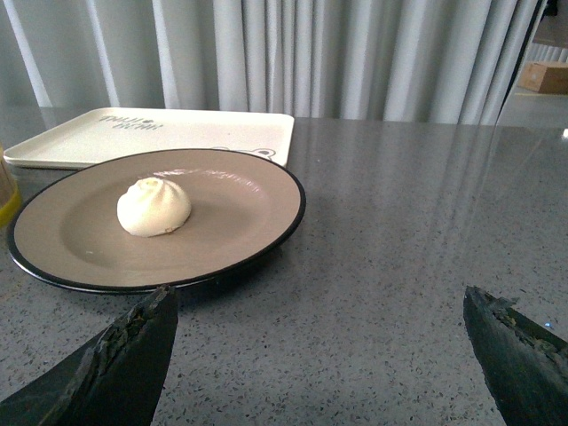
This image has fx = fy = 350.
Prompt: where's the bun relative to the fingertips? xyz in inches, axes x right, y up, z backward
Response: (-4.2, 1.2, -6.8)

